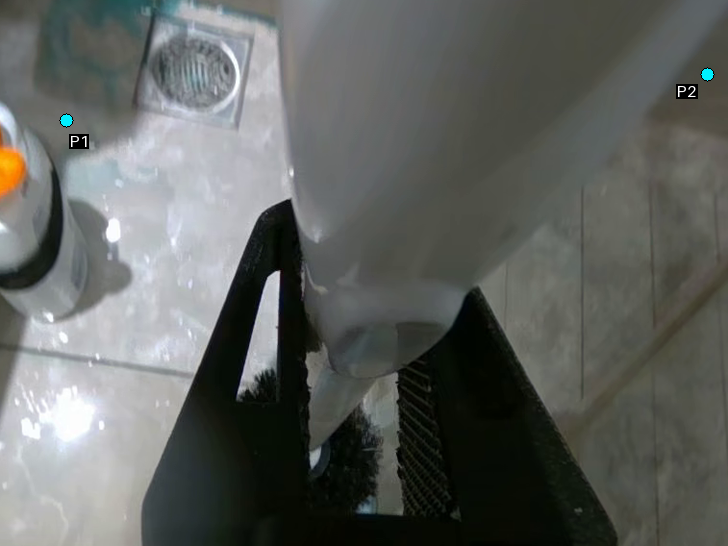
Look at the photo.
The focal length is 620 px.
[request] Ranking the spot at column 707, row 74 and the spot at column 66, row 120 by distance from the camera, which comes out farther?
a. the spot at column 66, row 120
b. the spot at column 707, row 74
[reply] b. the spot at column 707, row 74
